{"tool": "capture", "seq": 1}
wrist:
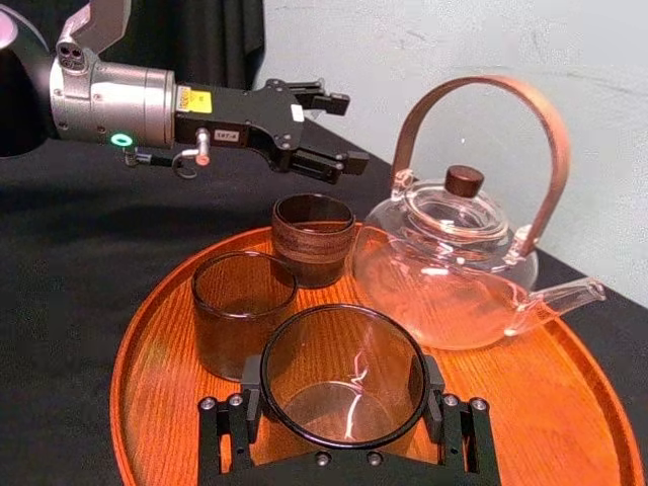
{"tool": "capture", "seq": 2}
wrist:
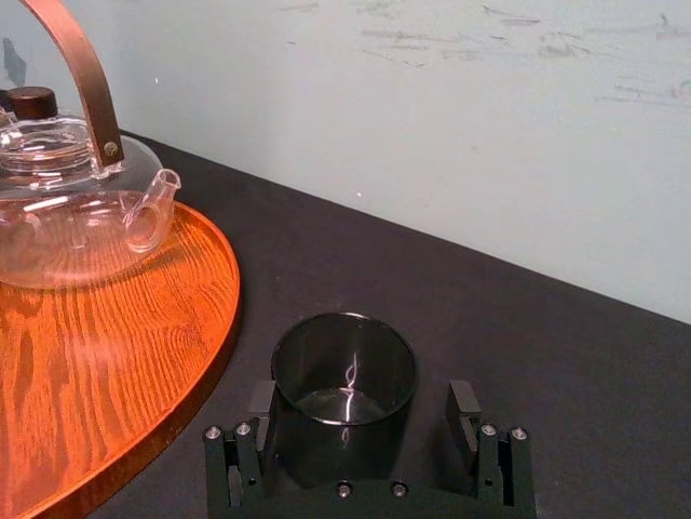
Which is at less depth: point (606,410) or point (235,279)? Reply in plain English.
Pretty sure it's point (606,410).

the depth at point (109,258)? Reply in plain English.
I'd estimate 0.292 meters.

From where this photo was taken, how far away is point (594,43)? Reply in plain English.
Close to 0.281 meters.

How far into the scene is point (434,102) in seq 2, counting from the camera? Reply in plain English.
It's about 0.354 meters away.

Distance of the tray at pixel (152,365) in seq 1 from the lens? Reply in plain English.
It's roughly 0.265 meters from the lens.

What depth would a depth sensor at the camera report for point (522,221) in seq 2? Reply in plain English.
The depth is 0.363 meters.

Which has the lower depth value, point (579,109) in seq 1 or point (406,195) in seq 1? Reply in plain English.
Point (406,195) in seq 1.

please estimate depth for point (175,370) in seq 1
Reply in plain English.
I'd say 0.264 meters.

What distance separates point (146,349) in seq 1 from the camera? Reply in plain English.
0.275 meters from the camera.

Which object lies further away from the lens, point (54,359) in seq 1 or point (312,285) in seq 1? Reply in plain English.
Point (312,285) in seq 1 is deeper.

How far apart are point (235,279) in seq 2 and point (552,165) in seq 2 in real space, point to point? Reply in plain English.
Just about 0.257 meters.

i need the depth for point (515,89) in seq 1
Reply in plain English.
Approximately 0.241 meters.

